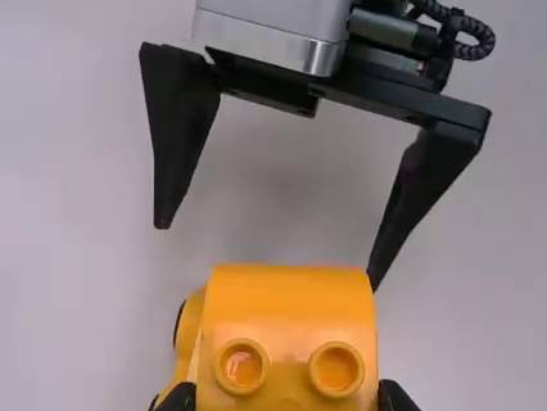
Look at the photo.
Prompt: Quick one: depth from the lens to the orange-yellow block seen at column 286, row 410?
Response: 3.4 in

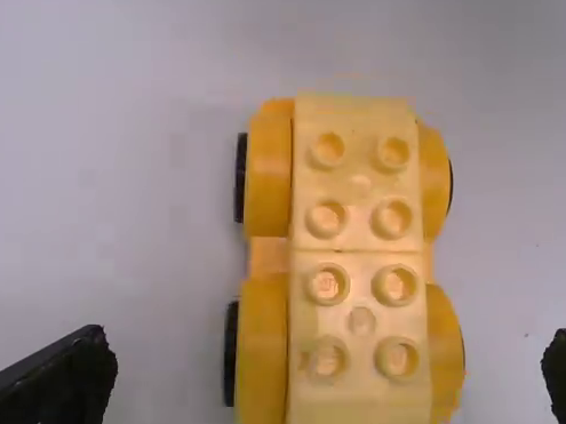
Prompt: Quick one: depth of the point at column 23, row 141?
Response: 5.6 in

